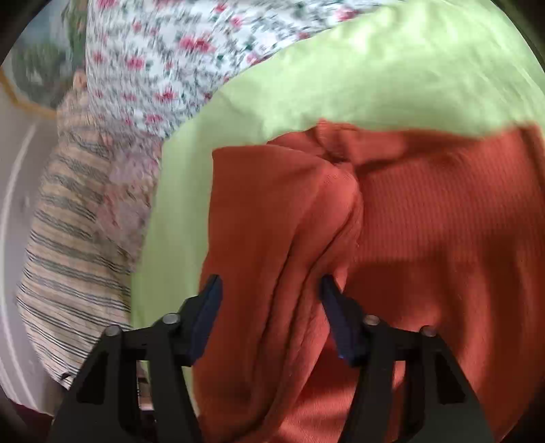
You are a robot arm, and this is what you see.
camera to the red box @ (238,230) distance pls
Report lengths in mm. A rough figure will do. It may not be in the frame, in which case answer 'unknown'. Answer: unknown
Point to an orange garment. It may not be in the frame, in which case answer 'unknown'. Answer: (425,222)
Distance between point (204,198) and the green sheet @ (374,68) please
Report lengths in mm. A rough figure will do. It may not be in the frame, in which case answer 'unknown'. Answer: 281
